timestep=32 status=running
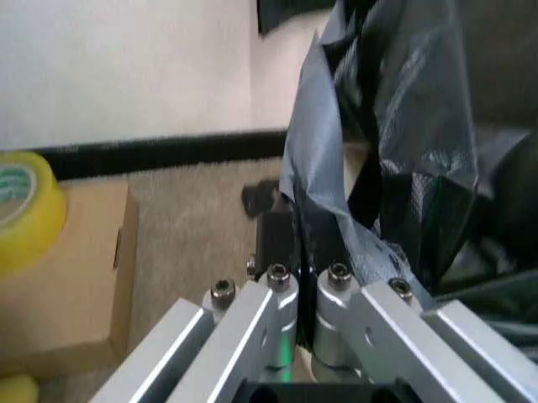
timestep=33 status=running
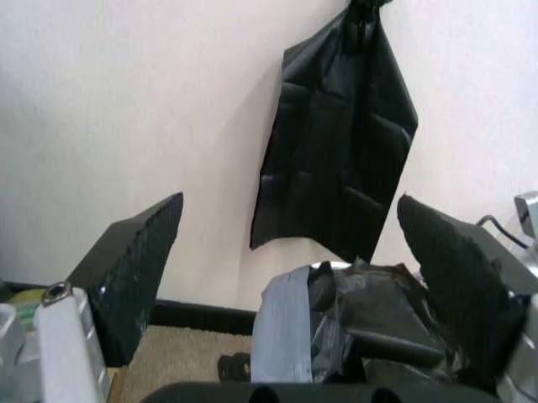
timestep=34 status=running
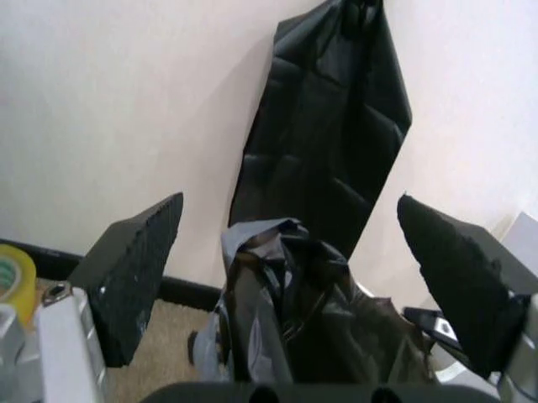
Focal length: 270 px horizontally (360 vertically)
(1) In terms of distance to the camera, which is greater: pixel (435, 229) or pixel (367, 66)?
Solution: Pixel (367, 66).
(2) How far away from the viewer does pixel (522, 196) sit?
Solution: 706 mm.
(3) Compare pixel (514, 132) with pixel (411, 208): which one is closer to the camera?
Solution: Pixel (411, 208).
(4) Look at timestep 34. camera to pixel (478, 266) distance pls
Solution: 82 mm.
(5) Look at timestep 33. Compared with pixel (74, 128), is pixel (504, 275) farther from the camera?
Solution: No.
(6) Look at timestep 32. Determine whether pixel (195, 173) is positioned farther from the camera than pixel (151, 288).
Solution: Yes.
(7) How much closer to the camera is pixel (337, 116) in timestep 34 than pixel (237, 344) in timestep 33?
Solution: 121 mm.
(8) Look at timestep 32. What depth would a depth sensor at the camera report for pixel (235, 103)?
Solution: 478 mm.
